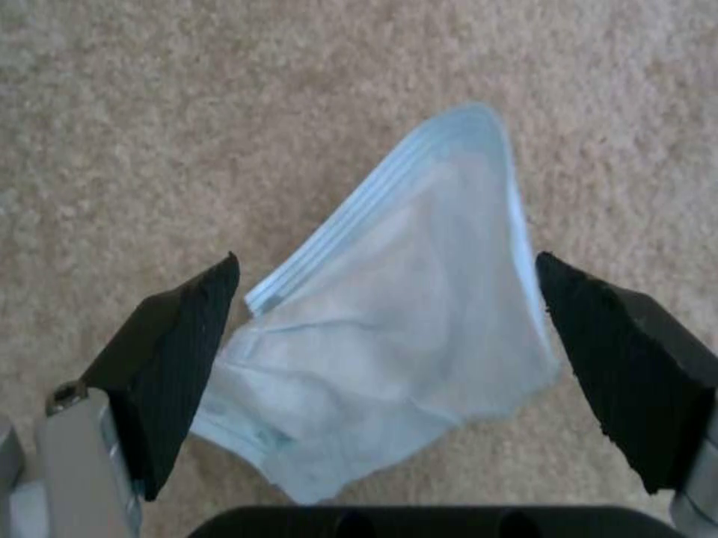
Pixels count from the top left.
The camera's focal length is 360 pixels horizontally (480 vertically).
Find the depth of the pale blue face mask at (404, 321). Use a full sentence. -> In camera coordinates, the pale blue face mask at (404, 321) has a depth of 0.147 meters.
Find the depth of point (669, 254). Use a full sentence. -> In camera coordinates, point (669, 254) has a depth of 0.175 meters.
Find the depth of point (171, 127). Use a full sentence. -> In camera coordinates, point (171, 127) has a depth of 0.153 meters.
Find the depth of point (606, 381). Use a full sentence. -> In camera coordinates, point (606, 381) has a depth of 0.092 meters.
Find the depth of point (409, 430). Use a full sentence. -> In camera coordinates, point (409, 430) has a depth of 0.141 meters.
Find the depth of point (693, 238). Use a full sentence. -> In camera coordinates, point (693, 238) has a depth of 0.178 meters.
